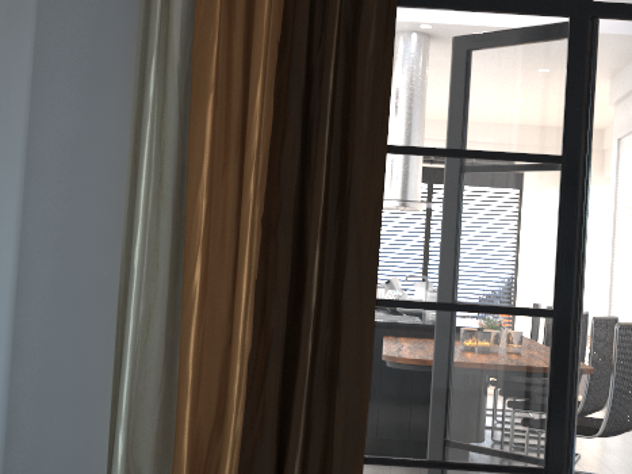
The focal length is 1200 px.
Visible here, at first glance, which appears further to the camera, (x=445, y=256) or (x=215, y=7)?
(x=445, y=256)

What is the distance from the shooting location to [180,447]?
3630mm

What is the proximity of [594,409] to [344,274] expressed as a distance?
13.8ft

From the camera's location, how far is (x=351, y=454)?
355 centimetres

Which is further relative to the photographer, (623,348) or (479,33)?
(623,348)

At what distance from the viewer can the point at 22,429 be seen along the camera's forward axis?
12.6 ft

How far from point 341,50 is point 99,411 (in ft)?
4.46

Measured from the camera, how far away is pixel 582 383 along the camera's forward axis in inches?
478

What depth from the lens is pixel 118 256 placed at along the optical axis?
383 cm

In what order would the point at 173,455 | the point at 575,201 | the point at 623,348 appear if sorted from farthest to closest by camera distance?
the point at 623,348, the point at 575,201, the point at 173,455

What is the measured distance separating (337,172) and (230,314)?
21.6 inches

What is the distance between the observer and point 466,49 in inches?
158

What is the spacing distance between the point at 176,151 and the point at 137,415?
824 millimetres

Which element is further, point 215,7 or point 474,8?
point 474,8

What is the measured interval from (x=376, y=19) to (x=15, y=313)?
1.46 metres

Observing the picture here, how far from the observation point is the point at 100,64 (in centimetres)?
385

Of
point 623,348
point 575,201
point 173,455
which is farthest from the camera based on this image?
point 623,348

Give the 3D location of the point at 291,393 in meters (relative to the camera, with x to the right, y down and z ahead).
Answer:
(-0.07, 0.48, 3.70)

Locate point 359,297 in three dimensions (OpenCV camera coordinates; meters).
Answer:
(0.13, 0.18, 3.60)

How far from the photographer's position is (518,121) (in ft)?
13.1

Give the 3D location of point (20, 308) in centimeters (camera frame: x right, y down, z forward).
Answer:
(-93, 22, 384)

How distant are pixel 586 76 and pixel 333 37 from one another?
0.91 m

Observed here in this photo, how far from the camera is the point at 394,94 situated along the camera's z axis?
4010 mm
